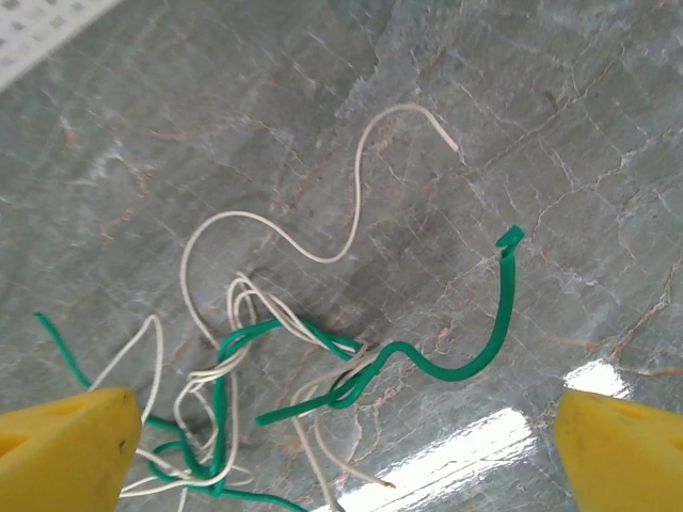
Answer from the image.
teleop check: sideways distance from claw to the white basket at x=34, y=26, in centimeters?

left: 13.2 centimetres

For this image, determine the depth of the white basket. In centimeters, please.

17.5 centimetres

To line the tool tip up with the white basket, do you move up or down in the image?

up

